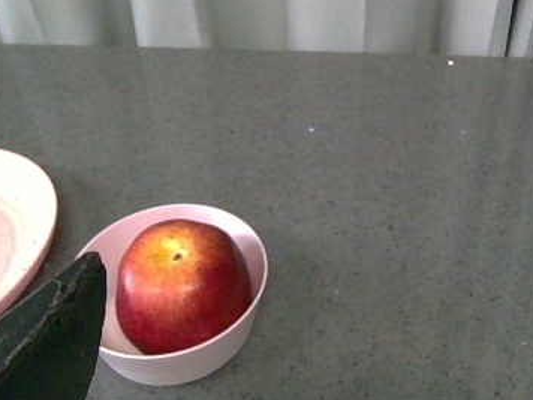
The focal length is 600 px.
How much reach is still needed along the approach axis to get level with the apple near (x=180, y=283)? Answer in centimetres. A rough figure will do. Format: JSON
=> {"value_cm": 17}
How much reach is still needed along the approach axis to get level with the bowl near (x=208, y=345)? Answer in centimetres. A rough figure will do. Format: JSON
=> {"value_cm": 15}
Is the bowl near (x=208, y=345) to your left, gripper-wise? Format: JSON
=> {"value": true}
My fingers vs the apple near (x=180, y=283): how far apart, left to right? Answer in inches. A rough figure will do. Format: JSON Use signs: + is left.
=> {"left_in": 3}
